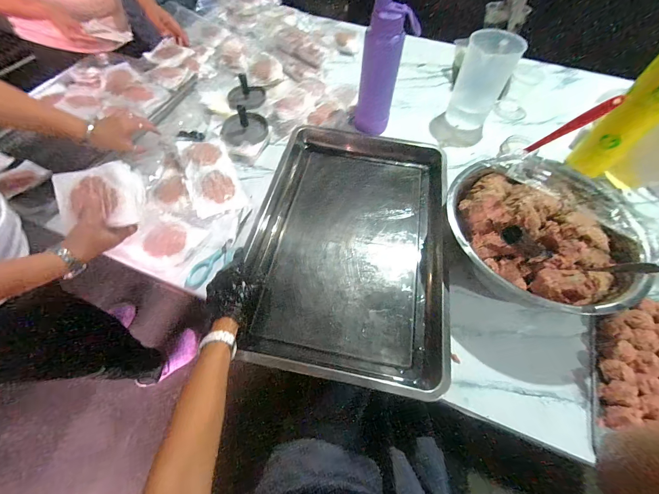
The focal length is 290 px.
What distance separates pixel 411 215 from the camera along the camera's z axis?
665mm

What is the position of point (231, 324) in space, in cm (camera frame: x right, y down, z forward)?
(-14.7, 11.5, 43.7)

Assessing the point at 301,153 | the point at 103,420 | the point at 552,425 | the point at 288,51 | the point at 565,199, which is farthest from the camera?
the point at 103,420

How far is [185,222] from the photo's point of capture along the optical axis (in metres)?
0.621

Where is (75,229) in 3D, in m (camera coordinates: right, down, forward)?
(-0.413, -0.028, 0.478)

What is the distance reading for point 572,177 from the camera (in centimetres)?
59.2

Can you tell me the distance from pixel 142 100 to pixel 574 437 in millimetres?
1156

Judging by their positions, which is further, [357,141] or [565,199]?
[357,141]

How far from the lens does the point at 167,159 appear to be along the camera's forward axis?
0.704m

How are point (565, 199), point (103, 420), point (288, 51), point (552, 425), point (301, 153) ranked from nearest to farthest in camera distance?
1. point (552, 425)
2. point (565, 199)
3. point (301, 153)
4. point (288, 51)
5. point (103, 420)

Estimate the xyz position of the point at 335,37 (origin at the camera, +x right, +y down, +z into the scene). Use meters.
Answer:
(0.018, -0.719, 1.005)

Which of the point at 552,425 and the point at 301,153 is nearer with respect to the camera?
the point at 552,425

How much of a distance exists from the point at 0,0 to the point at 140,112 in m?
0.548

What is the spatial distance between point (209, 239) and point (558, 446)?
0.706 metres

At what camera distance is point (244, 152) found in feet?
2.449

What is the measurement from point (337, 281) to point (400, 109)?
607 millimetres

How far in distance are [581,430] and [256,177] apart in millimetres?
780

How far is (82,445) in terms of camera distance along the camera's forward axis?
987 mm

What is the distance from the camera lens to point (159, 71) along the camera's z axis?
0.851 m

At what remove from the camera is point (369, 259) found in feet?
1.995

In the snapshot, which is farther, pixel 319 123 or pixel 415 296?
pixel 319 123

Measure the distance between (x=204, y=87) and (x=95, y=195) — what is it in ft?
1.774

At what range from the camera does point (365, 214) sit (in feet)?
2.208
